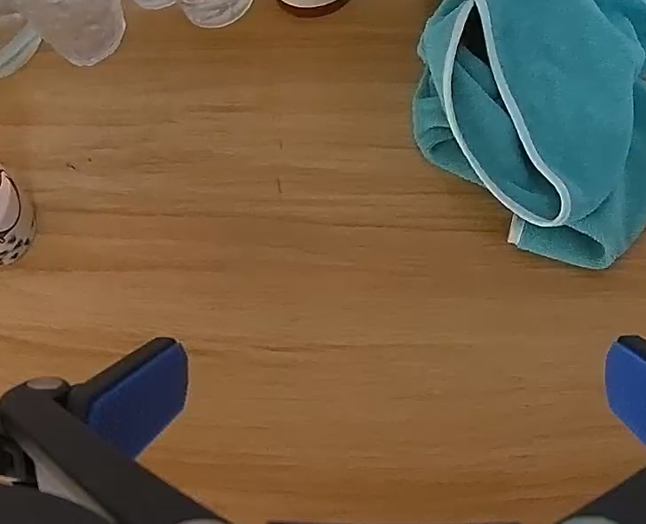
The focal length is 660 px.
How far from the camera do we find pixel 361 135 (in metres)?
0.434

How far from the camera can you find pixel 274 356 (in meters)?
0.391

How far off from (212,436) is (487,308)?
0.181 metres

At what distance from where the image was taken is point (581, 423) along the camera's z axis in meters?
0.357

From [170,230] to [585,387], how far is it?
10.91 inches

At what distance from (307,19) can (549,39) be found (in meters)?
0.182

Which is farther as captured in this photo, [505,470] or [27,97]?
[27,97]

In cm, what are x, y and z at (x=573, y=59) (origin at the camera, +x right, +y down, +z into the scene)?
(16.3, -13.0, 39.4)

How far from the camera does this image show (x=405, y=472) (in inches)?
14.15

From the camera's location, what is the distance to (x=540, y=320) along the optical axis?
1.256 feet

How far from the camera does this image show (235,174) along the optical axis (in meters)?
0.434

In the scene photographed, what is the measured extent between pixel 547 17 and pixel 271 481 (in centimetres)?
34.4

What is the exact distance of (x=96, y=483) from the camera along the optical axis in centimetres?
7.3

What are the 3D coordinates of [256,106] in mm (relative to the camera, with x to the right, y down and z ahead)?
(-48, -107, 451)

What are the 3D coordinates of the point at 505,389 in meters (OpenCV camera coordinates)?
(0.104, 0.076, 0.370)

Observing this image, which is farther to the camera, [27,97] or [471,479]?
[27,97]

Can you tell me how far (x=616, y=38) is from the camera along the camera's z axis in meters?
0.400

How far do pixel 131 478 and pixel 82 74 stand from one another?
0.474 meters

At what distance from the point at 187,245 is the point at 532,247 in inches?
8.54

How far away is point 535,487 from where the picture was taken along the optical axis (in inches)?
13.67
